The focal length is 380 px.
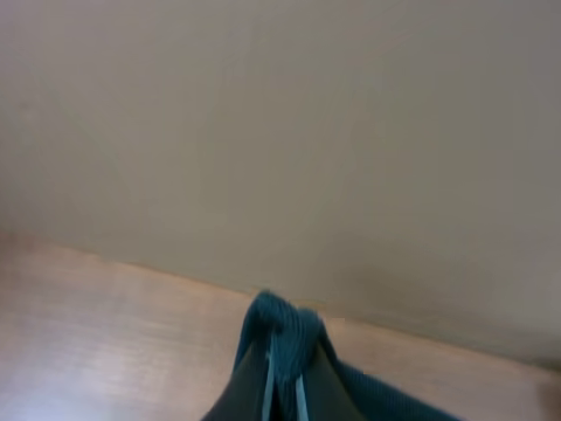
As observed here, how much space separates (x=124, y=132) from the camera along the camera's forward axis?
44.5 cm

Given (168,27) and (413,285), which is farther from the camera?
(413,285)

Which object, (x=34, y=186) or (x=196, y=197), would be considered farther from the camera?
(x=34, y=186)

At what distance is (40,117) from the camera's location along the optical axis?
0.46m

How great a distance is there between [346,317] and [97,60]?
50.7 centimetres

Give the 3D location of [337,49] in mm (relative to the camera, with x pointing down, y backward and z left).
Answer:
(-147, -346, -52)

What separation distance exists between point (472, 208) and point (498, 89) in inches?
5.61

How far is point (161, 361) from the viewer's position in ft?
1.75

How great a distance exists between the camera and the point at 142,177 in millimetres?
483

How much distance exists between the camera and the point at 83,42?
0.39 m

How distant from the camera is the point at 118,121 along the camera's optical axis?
0.44 metres

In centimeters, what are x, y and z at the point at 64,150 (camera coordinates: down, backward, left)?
(-7.6, -48.0, 27.0)

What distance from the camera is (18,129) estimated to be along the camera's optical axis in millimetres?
473

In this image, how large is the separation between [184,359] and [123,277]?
17.5cm

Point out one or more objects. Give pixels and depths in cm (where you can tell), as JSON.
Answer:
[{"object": "plain beige wall", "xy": [323, 129], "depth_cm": 39.6}, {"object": "black garment", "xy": [279, 325]}]

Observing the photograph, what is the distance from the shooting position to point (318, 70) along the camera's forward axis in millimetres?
359

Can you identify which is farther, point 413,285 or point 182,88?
point 413,285

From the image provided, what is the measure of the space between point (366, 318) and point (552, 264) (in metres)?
0.28
